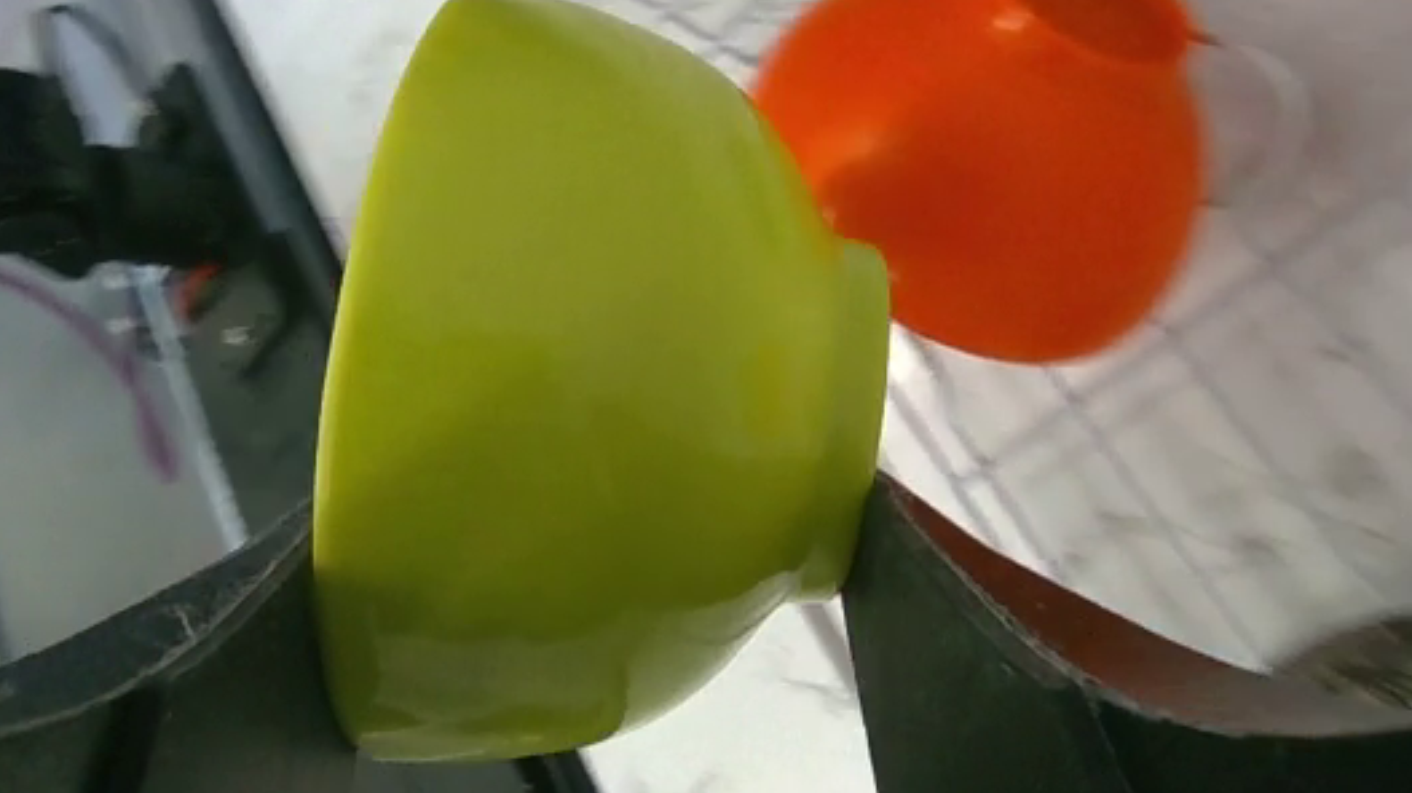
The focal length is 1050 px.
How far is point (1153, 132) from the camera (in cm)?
20.4
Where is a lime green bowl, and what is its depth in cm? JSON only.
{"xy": [609, 365], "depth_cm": 10.9}
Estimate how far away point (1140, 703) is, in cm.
6.8
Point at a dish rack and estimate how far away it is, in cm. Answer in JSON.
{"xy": [1257, 478], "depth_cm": 28.1}
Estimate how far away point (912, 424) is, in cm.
34.1
